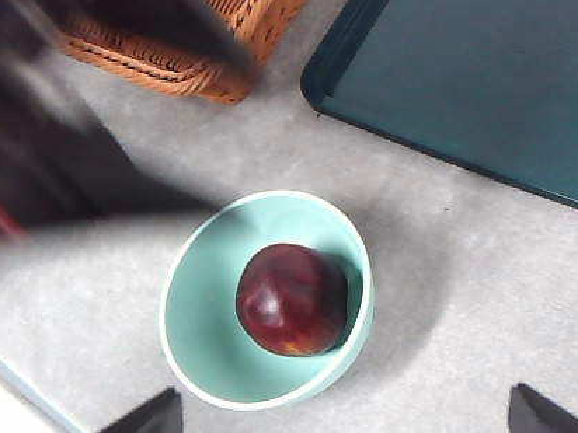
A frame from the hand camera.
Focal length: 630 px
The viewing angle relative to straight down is 35 degrees.
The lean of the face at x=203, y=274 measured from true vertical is 11 degrees.
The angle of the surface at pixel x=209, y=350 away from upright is 18 degrees.
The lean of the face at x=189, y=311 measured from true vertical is 15 degrees.
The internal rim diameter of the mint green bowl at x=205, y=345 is 10 centimetres.
